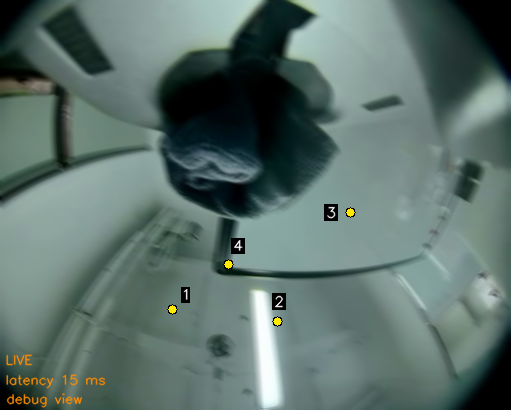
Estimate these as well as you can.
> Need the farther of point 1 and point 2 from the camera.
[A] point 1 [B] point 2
[B] point 2
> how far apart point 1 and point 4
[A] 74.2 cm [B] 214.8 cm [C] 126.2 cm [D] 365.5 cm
[B] 214.8 cm
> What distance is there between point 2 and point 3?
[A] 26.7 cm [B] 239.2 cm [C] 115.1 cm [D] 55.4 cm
[B] 239.2 cm
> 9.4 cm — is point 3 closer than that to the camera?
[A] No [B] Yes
[A] No
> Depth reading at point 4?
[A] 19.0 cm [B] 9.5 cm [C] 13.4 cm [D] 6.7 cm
[A] 19.0 cm
